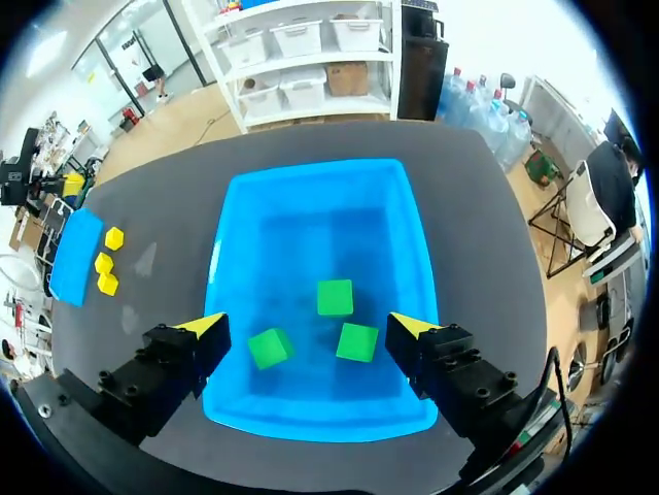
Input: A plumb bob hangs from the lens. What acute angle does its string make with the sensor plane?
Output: 66°
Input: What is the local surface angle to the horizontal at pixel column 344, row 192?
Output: 87°
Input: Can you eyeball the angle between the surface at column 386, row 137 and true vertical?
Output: 90°
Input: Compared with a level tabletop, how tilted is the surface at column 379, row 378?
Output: 2°
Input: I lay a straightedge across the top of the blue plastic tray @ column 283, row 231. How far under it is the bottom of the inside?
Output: 65 mm
